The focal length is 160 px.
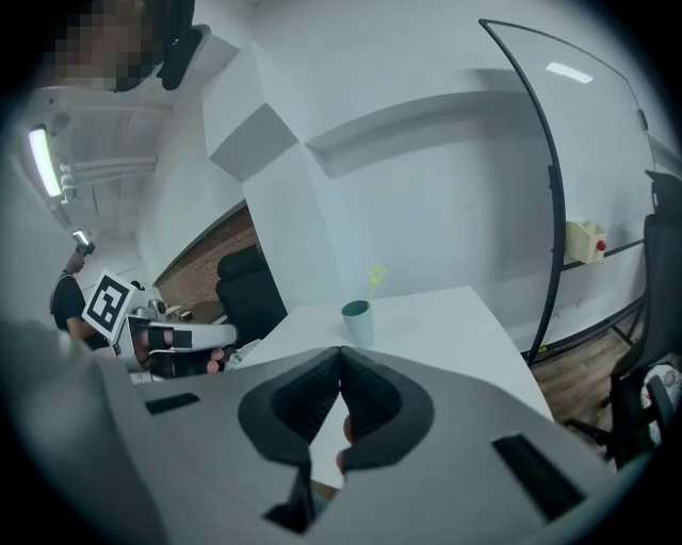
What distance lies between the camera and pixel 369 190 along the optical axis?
0.693 m

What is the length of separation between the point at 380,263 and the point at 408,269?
14.1cm

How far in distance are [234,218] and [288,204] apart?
694mm

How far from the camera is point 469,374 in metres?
0.240

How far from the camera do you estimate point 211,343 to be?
14.2 centimetres

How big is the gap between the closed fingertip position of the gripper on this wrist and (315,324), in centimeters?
53.2

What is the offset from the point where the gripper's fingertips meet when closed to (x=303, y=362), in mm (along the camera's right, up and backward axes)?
(-15, -2, 19)

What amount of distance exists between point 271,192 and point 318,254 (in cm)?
36.9

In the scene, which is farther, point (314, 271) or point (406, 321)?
point (314, 271)

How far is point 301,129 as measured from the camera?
1.763ft

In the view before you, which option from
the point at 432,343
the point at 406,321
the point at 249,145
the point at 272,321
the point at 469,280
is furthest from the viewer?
the point at 272,321

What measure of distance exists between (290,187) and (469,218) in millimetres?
791

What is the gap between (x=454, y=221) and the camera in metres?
0.610

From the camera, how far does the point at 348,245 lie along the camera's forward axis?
2.667 ft

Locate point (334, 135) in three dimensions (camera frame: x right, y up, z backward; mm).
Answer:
(-28, 575, -565)

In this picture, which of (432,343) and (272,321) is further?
(272,321)

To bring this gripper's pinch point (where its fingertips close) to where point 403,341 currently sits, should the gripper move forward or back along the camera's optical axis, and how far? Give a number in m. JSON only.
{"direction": "forward", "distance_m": 0.292}

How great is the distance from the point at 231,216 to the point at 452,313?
1.430m

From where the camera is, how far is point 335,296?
0.735 meters

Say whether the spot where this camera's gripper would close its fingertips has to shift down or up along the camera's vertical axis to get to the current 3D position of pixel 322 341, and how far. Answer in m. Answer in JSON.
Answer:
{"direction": "down", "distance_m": 0.176}

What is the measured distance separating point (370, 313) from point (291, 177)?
2.018ft

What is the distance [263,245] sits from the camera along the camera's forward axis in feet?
2.593

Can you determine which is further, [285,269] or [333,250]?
[285,269]

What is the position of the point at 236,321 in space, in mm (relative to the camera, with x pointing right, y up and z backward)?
(-705, -345, -949)

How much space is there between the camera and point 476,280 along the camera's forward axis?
649 mm

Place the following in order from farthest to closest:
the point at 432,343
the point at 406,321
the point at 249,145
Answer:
1. the point at 249,145
2. the point at 406,321
3. the point at 432,343

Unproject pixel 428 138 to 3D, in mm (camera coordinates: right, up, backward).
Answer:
(376, 564, -521)
